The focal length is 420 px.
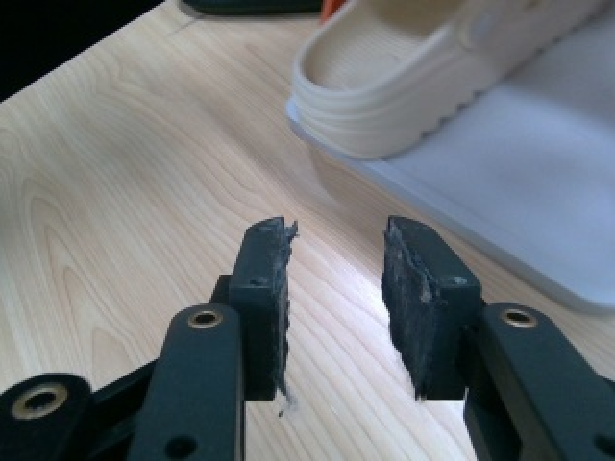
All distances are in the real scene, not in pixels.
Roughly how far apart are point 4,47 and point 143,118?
0.213 metres

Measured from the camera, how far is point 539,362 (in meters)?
0.061

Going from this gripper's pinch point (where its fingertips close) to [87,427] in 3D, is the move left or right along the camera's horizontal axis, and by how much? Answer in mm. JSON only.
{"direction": "left", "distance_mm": 38}

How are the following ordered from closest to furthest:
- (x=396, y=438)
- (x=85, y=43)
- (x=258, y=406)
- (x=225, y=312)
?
(x=225, y=312), (x=396, y=438), (x=258, y=406), (x=85, y=43)

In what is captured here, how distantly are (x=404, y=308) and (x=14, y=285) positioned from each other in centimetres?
29.4

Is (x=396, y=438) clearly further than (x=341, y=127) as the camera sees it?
No

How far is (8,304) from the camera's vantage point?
27.5cm

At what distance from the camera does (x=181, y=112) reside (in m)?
0.346

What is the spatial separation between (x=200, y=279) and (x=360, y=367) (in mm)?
109

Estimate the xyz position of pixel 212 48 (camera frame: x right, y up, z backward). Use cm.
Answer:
(-8.9, 17.0, -38.9)

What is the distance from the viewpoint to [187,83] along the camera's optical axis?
0.367 metres

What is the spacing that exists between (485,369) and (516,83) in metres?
0.254

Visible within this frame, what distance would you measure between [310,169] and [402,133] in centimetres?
6.7

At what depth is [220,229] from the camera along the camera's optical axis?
269 millimetres

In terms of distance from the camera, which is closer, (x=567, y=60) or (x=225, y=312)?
(x=225, y=312)

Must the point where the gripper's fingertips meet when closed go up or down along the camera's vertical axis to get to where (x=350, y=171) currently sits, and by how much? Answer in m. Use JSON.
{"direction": "up", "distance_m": 0.044}

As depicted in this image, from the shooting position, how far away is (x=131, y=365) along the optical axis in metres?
0.230

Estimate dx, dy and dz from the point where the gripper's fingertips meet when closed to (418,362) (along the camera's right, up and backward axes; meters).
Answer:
(0.015, -0.020, 0.027)

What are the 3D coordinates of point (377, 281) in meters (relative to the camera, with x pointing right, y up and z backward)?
(0.038, -0.027, -0.226)

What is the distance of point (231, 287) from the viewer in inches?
3.03

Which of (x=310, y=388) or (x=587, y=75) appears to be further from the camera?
(x=587, y=75)

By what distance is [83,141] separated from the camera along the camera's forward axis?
1.167 ft

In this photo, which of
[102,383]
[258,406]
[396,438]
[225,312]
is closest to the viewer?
[225,312]

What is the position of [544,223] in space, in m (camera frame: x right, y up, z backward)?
(0.120, 0.003, -0.212)

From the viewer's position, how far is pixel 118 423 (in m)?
0.063

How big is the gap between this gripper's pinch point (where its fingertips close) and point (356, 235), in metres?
0.134

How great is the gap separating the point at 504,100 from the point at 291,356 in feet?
0.668
